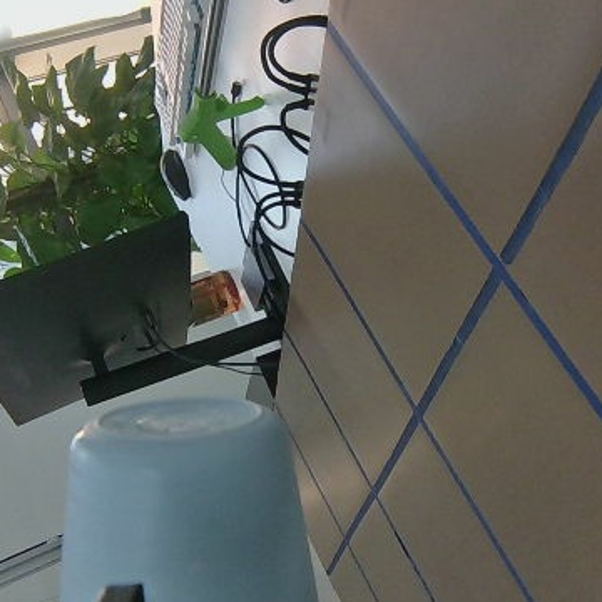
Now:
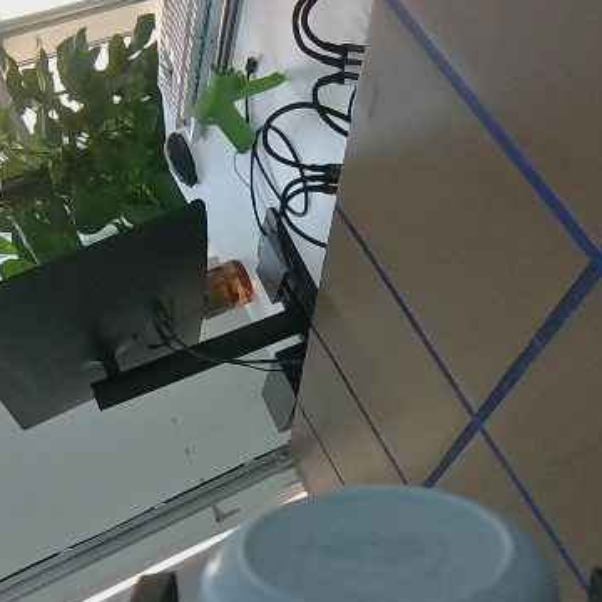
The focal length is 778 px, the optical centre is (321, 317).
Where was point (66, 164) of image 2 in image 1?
[71, 177]
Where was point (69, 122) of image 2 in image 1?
[75, 137]
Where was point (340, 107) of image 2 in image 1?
[306, 130]
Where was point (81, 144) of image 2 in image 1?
[86, 158]
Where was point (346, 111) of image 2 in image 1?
[310, 133]
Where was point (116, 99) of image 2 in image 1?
[122, 115]
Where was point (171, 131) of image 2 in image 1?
[167, 147]
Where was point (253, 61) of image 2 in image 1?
[238, 85]
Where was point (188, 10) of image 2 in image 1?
[180, 37]
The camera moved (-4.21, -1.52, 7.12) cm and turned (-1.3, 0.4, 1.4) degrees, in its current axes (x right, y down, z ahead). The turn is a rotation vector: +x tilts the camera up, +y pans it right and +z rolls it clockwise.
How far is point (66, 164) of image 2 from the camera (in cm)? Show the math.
In image 1: (71, 177)
Lens distortion: small
Without the rotation = (71, 177) rotated by (1.3, -0.4, -1.4) degrees = (60, 165)
Shift in x = 60 - 66 = -6 px, too small to triangulate
Depth by eye ~ 283.8 cm
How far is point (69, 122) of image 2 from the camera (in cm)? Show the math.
In image 1: (75, 137)
Lens distortion: small
Without the rotation = (75, 137) rotated by (1.3, -0.4, -1.4) degrees = (63, 124)
Shift in x = 63 - 69 = -6 px, too small to triangulate
Depth by eye ~ 283.7 cm
